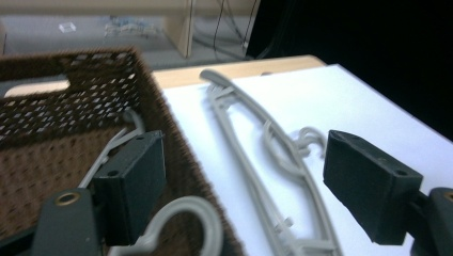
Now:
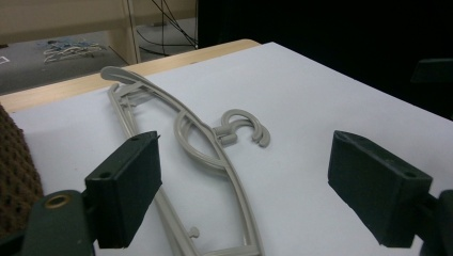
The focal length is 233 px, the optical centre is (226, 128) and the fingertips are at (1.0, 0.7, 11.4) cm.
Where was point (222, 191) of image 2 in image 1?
[300, 195]
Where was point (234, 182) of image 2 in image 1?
[312, 189]
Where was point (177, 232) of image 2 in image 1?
[274, 217]
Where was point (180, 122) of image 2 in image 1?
[267, 130]
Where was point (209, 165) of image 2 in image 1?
[290, 172]
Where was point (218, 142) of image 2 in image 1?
[299, 153]
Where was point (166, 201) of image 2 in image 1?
[265, 192]
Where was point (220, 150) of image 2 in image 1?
[300, 161]
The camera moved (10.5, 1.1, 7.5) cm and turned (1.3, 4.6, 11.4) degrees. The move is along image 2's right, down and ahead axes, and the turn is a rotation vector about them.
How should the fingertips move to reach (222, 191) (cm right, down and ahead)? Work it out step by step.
Same point in image 1: (300, 195)
Lens distortion: small
Corrected for the turn = (300, 195) rotated by (-1.3, -4.6, -11.4) degrees = (292, 185)
Parallax in x = 292 - 222 = 70 px
Pixels from centre = 292 - 226 = 66 px
Depth = (focal length · move right - pixels from centre · move ahead) / parallax = (233 · 10.5 - 66 · 7.5) / 70 = (2446.5 - 495) / 70 = 1951.5 / 70 = 27.9 cm
Right of the camera = (x - centre x) · depth / focal length = (222 - 226) · 27.9 / 233 = -0.5 cm
Down from the camera = (y - centre y) · depth / focal length = (191 - 128) · 27.9 / 233 = 7.5 cm
Offset = (right, down, depth) - fingertips = (-0.5, 7.5, 27.9) - (1.0, 0.7, 11.4) = (-1.5, 6.8, 16.5) cm
Would the fingertips close on that exact spot? no
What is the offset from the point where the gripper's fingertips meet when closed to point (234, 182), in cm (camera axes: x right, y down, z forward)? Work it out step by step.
Same point in image 1: (312, 189)
Lens distortion: small
Corrected for the turn = (312, 189) rotated by (-1.3, -4.6, -11.4) degrees = (302, 177)
Parallax in x = 302 - 234 = 68 px
Pixels from centre = 302 - 226 = 76 px
Depth = (focal length · move right - pixels from centre · move ahead) / parallax = (233 · 10.5 - 76 · 7.5) / 68 = (2446.5 - 570) / 68 = 1876.5 / 68 = 27.6 cm
Right of the camera = (x - centre x) · depth / focal length = (234 - 226) · 27.6 / 233 = 0.9 cm
Down from the camera = (y - centre y) · depth / focal length = (182 - 128) · 27.6 / 233 = 6.4 cm
Offset = (right, down, depth) - fingertips = (0.9, 6.4, 27.6) - (1.0, 0.7, 11.4) = (-0.1, 5.7, 16.2) cm
Would the fingertips close on that exact spot? no
